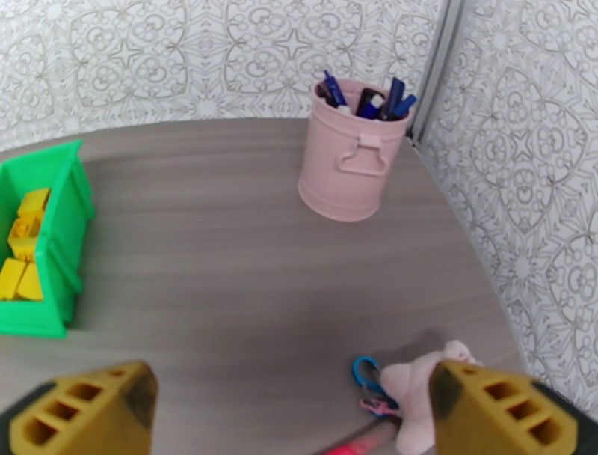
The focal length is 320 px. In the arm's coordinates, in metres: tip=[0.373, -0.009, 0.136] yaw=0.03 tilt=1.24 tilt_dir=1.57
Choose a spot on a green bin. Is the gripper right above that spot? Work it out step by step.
Green bin: pixel (54, 168)
Where the gripper would land: (285, 429)
Gap right in the picture ≈ -0.248 m
Gap up in the picture ≈ 0.187 m
Picture right, in the arm's axes = (cos(yaw), sin(yaw)) = (cos(0.03), sin(0.03)) = (1.000, 0.030)
Picture up, in the arm's axes = (-sin(yaw), cos(yaw)) = (-0.030, 1.000)
Move = gap right · picture right + gap up · picture up = -0.248 · (1.000, 0.030) + 0.187 · (-0.030, 1.000) = (-0.254, 0.180) m
Target = tip + move = (0.373, -0.009) + (-0.254, 0.180) = (0.119, 0.171) m
Distance to move = √((-0.254)² + 0.180²) = 0.311 m
Lined up (within 0.02 m)? 0.311 ≥ 0.02, so no
